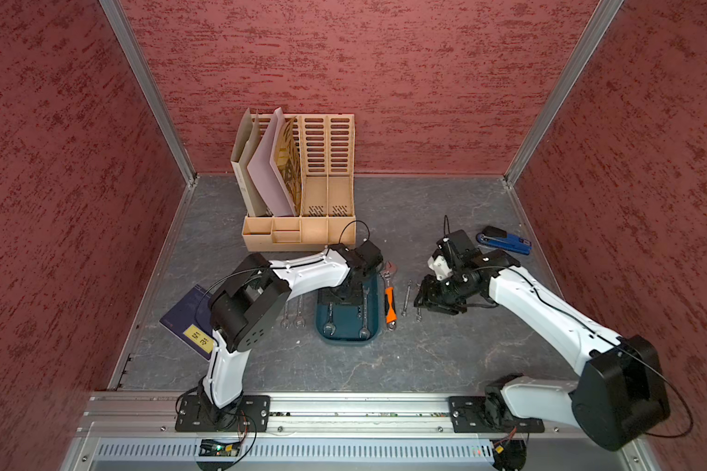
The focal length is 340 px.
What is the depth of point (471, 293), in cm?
68.0
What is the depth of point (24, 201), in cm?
60.6
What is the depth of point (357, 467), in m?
0.698
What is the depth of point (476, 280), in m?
0.602
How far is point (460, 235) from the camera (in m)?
0.691
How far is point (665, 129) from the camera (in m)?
0.690
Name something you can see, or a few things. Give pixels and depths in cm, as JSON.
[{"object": "orange handled adjustable wrench", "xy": [392, 314], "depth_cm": 89.5}, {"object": "small steel combination wrench", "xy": [404, 313], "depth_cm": 90.6}, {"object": "pink paper folder", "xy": [261, 168], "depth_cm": 90.9}, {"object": "yellow patterned book", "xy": [286, 130], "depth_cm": 98.7}, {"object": "aluminium front rail frame", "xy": [330, 441], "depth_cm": 73.9}, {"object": "beige cardboard folder", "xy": [241, 155], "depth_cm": 85.2}]
